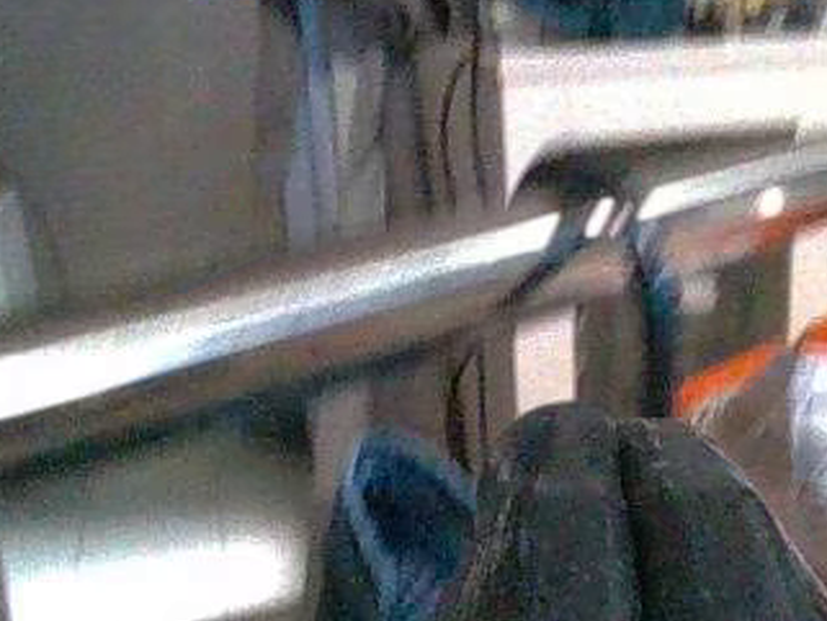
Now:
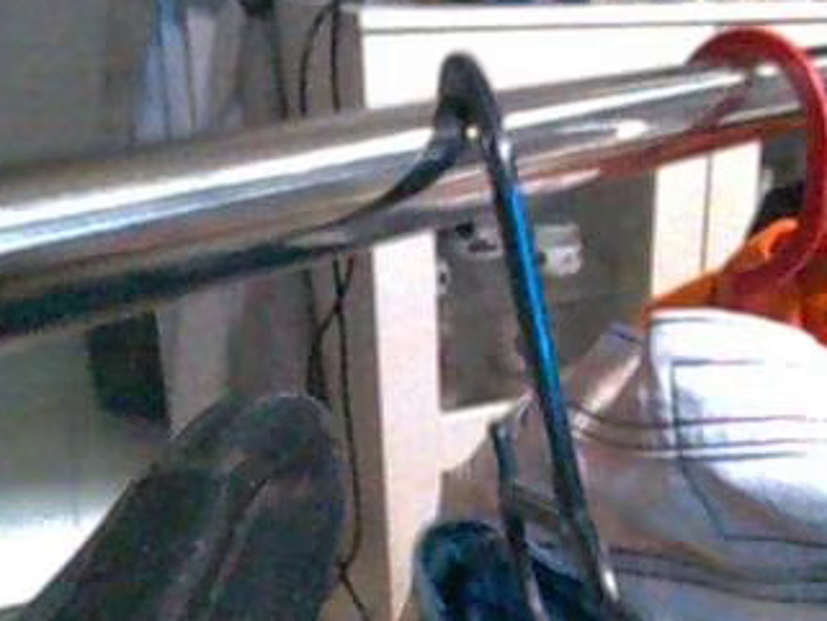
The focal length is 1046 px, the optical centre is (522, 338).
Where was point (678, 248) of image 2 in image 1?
[821, 285]
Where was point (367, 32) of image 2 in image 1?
[505, 80]
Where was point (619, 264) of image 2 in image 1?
[757, 300]
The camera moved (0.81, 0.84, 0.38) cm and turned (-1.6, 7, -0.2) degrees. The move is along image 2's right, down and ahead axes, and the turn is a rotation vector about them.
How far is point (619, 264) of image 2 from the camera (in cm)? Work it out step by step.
Same point in image 1: (757, 300)
Lens distortion: small
Without the rotation = (757, 300) rotated by (1.6, -7, 0.2) degrees = (626, 272)
Shift in y = 272 - 264 = 8 px, too small to triangulate
Depth by eye: about 102.3 cm
